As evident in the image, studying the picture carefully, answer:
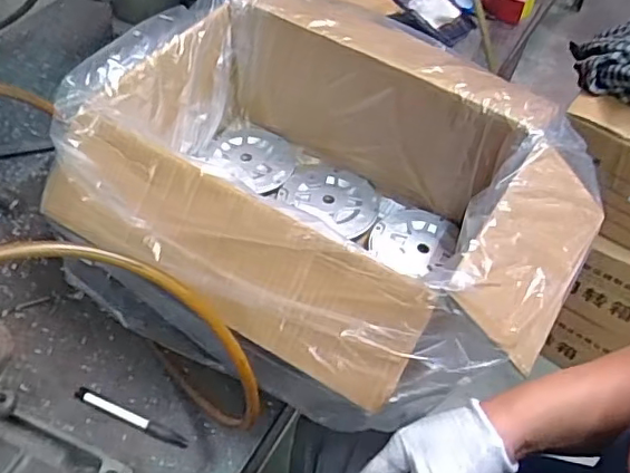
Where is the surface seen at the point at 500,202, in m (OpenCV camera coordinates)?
(0.181, -0.033, 0.602)

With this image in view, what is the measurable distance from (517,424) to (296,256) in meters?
0.237

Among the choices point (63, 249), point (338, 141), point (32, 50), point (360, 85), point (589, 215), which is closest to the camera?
point (63, 249)

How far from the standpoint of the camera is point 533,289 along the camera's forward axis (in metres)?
0.589

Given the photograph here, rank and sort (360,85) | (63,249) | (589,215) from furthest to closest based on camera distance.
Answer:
(360,85)
(589,215)
(63,249)

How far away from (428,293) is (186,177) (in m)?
0.265

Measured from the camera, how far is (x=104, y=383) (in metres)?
0.729

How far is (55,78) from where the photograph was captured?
1.046 metres

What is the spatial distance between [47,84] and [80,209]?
480mm

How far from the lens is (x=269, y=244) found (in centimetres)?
58.2

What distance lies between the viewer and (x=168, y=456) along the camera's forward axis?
2.230 feet

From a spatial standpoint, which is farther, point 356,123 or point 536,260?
point 356,123

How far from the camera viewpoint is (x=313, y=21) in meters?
0.767

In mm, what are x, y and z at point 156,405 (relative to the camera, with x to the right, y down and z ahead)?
(-174, 186, 712)

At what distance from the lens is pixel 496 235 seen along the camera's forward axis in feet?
1.899

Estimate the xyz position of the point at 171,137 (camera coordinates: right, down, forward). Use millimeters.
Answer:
(-188, -130, 825)

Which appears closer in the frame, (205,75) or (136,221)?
(136,221)

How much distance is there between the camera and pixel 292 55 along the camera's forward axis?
2.665ft

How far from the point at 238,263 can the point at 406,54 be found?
13.73 inches

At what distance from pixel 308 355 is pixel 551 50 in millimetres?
1863

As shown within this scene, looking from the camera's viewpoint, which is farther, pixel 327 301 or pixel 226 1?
pixel 226 1

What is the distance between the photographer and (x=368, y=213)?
0.840 meters

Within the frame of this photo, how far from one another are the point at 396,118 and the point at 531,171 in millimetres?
210
